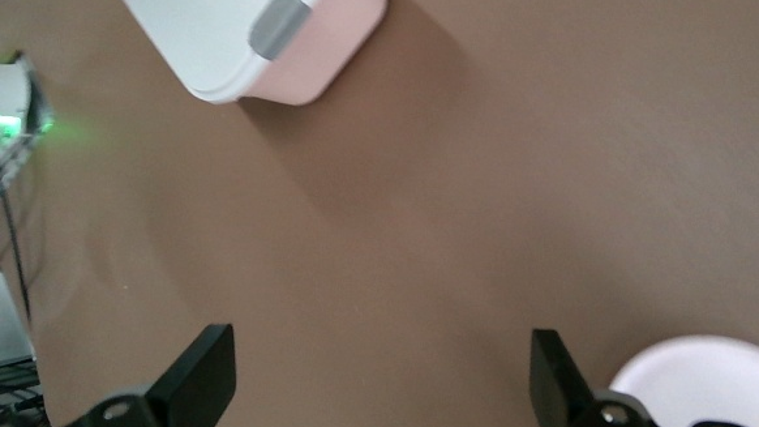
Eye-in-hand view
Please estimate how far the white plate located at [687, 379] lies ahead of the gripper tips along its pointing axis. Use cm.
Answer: 23.8 centimetres or so.
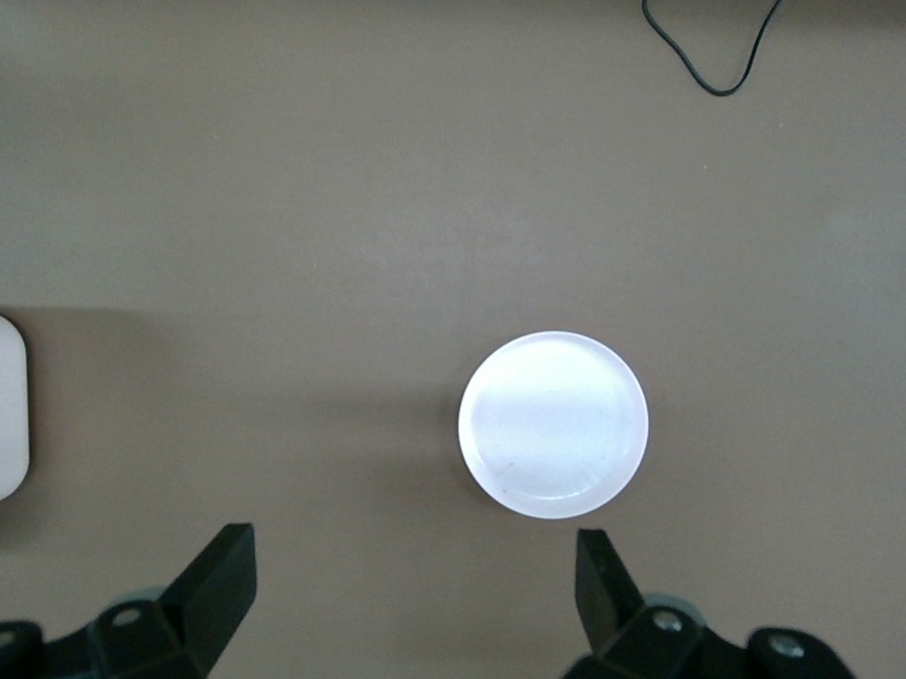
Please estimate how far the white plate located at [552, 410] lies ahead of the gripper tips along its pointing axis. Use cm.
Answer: 37.9 centimetres or so.
